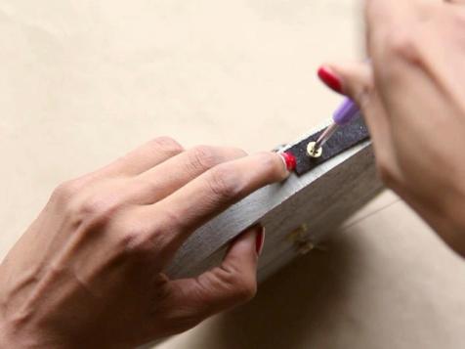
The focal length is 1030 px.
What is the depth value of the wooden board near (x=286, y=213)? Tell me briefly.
About 57.2 cm from the camera.

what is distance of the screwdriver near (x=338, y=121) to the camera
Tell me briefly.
Looks like 52.5 cm.

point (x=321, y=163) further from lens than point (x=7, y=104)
nope

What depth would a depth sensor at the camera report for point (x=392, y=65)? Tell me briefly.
About 44.7 cm from the camera.

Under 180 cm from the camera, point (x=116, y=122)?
yep

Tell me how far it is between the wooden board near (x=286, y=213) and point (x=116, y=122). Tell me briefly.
It's about 21.4 cm.

